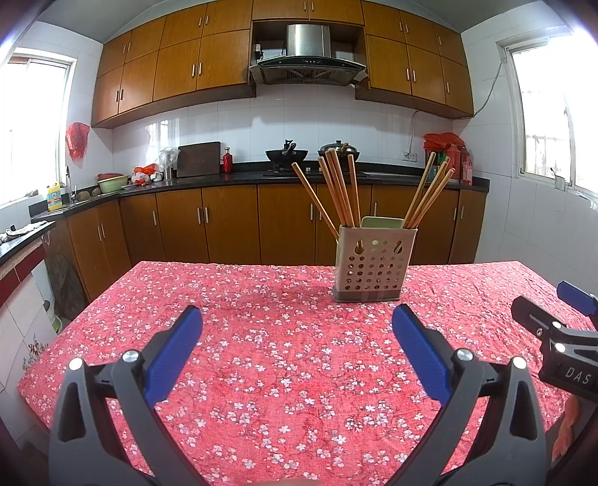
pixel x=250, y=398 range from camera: 8.3 in.
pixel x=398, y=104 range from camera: 66.1 in.
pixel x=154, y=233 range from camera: 58.0 in.
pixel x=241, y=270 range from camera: 20.0 in.
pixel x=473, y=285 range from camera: 16.7 in.
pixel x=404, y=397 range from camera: 7.9 in.
